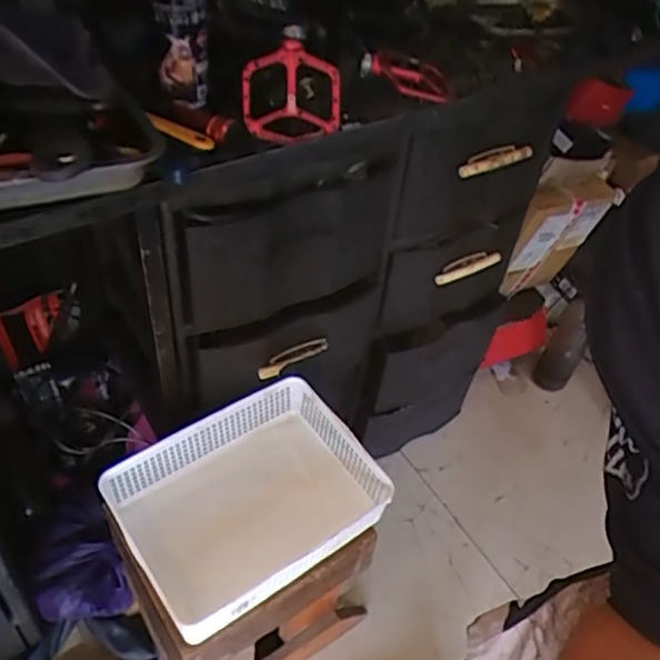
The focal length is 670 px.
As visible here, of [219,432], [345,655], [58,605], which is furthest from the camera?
[345,655]

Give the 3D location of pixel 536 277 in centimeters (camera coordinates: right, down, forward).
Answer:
(47.6, -12.2, 153.6)

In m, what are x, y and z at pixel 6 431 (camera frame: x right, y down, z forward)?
(-0.592, 0.186, 1.217)

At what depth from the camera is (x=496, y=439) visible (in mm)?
1554

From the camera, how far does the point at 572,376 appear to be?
5.393ft

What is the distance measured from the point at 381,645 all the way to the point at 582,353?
0.793m

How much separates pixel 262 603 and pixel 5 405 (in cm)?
69.9

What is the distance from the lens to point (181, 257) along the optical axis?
779mm

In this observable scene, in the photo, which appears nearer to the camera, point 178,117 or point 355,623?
point 178,117

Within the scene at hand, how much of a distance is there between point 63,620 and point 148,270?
73.3 centimetres

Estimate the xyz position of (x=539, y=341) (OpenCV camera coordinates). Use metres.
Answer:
(0.524, 0.029, 1.664)

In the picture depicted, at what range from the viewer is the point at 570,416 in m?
1.591

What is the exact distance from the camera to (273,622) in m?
0.923

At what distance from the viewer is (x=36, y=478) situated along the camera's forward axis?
121.7cm

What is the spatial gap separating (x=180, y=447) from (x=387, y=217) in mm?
438

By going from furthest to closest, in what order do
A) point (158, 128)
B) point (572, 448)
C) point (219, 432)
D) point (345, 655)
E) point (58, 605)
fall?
point (572, 448)
point (345, 655)
point (58, 605)
point (219, 432)
point (158, 128)

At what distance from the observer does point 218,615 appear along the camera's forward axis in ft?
2.581

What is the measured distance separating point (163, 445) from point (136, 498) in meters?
0.088

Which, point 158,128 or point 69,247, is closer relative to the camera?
point 158,128

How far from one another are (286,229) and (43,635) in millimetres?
843

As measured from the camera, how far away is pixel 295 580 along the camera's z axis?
0.877m

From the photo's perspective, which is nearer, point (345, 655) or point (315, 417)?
point (315, 417)

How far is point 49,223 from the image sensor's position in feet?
2.070
